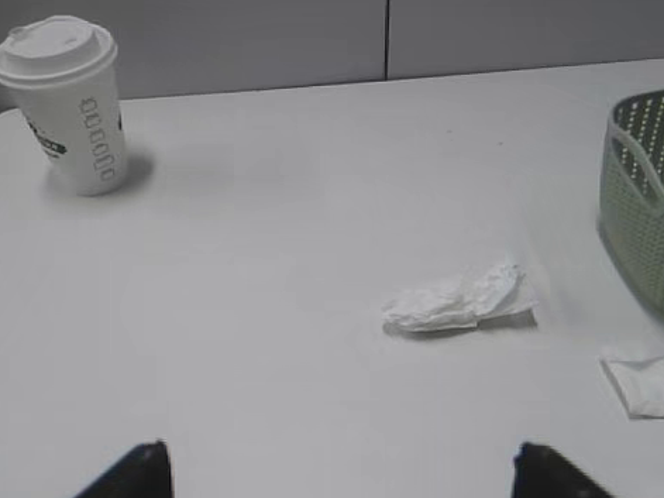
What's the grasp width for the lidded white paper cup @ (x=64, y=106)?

7.4 centimetres

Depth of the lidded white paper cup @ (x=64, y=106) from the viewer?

51.0 centimetres

